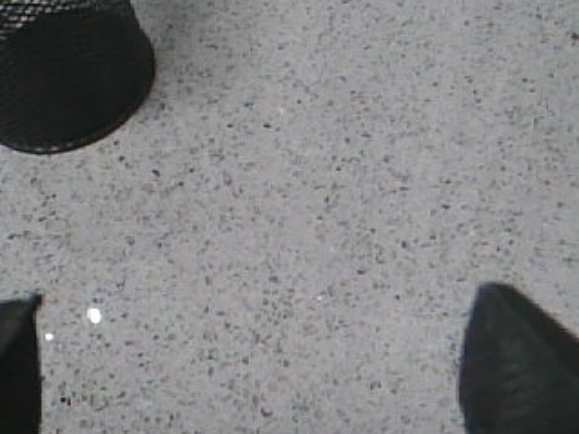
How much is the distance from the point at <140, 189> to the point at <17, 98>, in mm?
60 mm.
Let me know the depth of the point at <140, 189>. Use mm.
356 mm.
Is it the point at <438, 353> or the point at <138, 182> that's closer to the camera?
The point at <438, 353>.
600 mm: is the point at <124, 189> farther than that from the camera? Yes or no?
No.
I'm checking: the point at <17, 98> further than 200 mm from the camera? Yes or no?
Yes.
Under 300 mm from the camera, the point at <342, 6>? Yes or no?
No.
